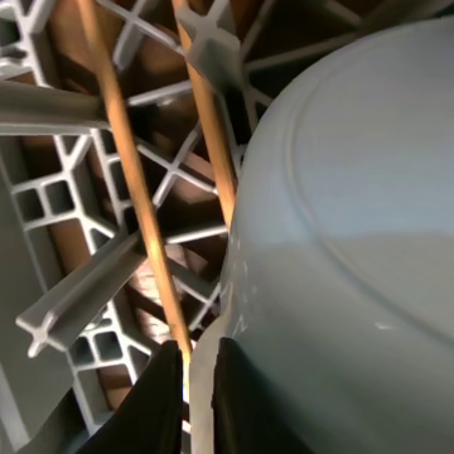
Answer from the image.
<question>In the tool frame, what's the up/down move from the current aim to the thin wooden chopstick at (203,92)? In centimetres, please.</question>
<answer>The TCP, moving up or down in the tool frame to center on the thin wooden chopstick at (203,92), needs to go 5.5 cm up.</answer>
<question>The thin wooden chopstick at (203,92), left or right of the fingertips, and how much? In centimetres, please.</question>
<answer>To line the gripper up with the thin wooden chopstick at (203,92), it needs to move 0.2 cm to the right.</answer>
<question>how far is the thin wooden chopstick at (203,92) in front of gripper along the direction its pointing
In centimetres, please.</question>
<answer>In the pointing direction, the distance still to close between the jaws and the thin wooden chopstick at (203,92) is 6.7 cm.</answer>
